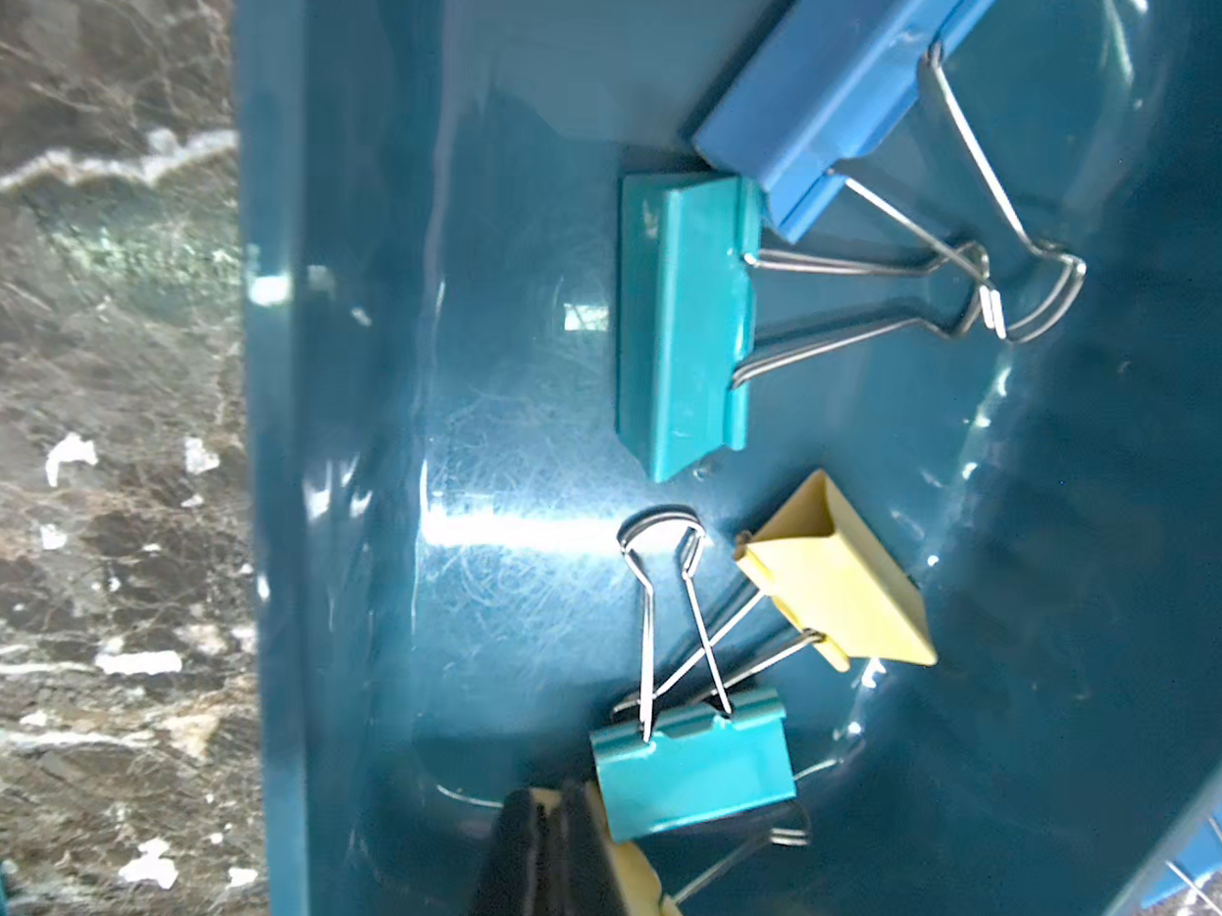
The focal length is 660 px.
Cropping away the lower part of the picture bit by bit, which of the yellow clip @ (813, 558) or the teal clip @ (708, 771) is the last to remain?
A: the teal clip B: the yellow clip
B: the yellow clip
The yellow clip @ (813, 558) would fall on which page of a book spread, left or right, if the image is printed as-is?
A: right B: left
A: right
